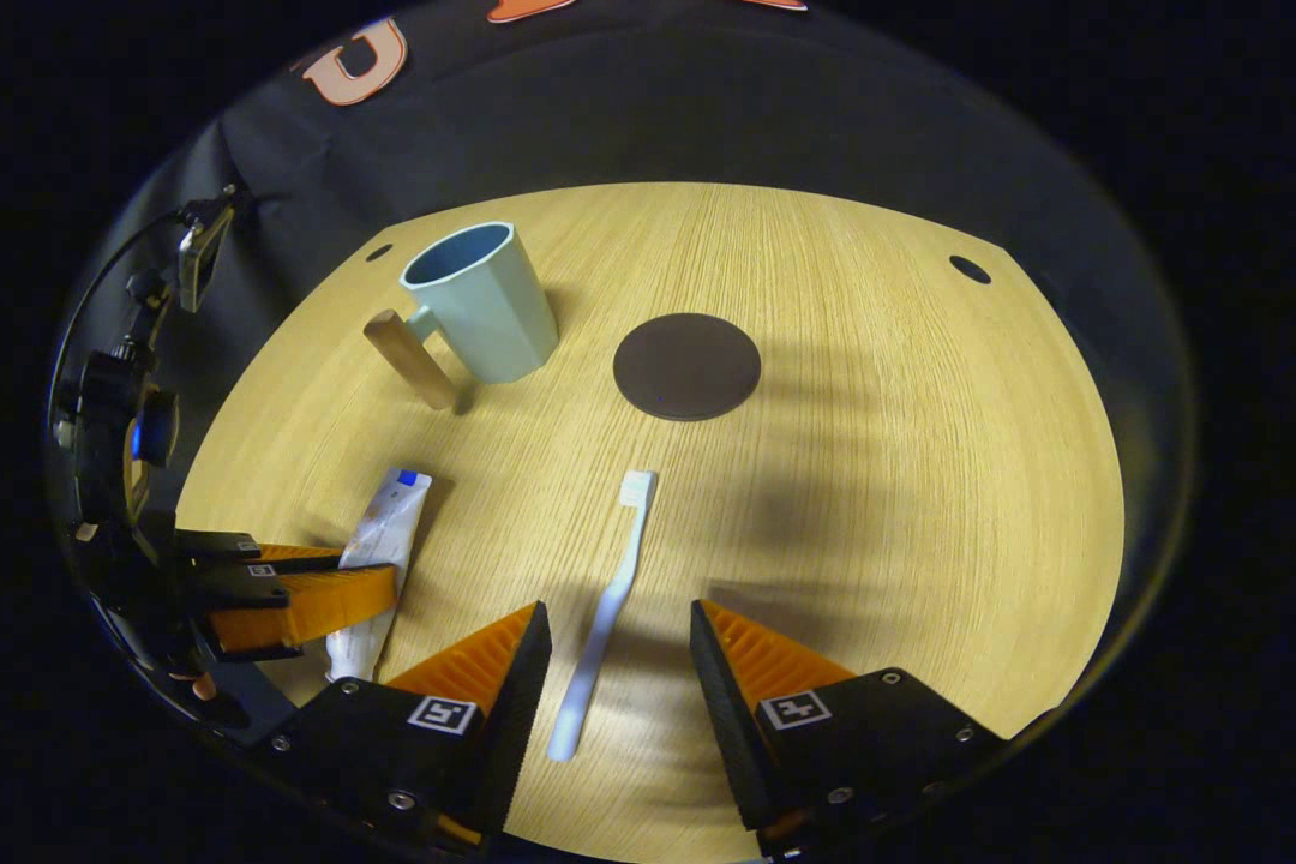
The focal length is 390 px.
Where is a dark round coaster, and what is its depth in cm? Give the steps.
Location: (685, 358)
Edge pixels: (613, 367), (760, 367)
Apparent size = 760 - 613 = 147 px
Physical size ~ 8.6 cm
Distance = focal length * physical size / apparent size = 390 * 8.6 / 147 = 22.8 cm
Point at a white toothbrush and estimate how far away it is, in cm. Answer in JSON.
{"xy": [637, 484], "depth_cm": 18.0}
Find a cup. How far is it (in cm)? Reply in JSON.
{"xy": [472, 283], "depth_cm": 17.2}
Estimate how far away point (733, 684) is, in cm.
8.1
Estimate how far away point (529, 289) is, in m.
0.202
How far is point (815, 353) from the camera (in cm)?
20.4
